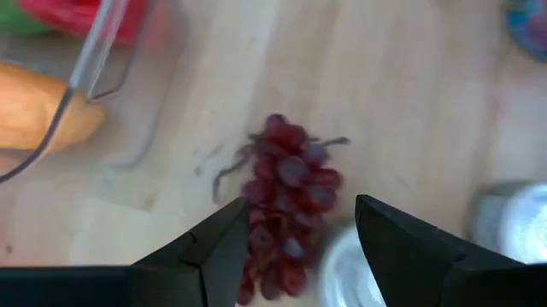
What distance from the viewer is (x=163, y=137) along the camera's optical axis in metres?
0.204

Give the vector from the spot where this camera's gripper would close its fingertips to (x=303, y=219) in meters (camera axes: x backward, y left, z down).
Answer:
(-0.054, -0.006, 0.018)

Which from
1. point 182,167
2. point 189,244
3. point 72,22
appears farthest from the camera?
point 182,167

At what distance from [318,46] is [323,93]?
3.9 centimetres

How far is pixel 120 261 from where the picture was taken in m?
0.193

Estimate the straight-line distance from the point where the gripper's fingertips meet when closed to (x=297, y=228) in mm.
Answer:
61

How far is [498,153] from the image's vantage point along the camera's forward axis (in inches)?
8.65

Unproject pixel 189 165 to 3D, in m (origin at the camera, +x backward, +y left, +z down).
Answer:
(-0.203, 0.063, 0.006)

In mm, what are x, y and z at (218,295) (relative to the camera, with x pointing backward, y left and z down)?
(-69, 14, 35)

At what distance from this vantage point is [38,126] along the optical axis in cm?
15.7

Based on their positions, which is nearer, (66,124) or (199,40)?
(66,124)

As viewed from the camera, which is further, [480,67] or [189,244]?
[480,67]

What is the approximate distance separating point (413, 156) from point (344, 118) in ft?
0.200

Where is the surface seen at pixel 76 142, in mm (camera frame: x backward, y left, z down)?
(-192, 140, -10)

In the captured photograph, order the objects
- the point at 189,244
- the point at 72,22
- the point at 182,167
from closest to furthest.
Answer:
1. the point at 189,244
2. the point at 72,22
3. the point at 182,167

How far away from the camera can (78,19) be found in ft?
0.488

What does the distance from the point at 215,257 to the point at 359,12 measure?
22.9cm

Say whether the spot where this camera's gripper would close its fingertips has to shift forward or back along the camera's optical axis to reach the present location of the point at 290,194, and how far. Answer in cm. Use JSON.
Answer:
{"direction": "forward", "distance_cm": 5.7}

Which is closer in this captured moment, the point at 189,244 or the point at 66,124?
the point at 189,244

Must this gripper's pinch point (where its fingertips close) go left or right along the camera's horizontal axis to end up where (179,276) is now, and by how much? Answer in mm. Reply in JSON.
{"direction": "left", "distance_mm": 27}

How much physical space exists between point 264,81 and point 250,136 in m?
0.044

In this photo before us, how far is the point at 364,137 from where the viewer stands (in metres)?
0.214

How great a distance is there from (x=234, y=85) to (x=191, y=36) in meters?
0.052

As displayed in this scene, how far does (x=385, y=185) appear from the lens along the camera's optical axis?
0.211 meters

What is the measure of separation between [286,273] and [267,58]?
155 mm

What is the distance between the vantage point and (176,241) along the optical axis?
0.069 m

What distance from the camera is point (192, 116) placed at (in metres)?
0.207
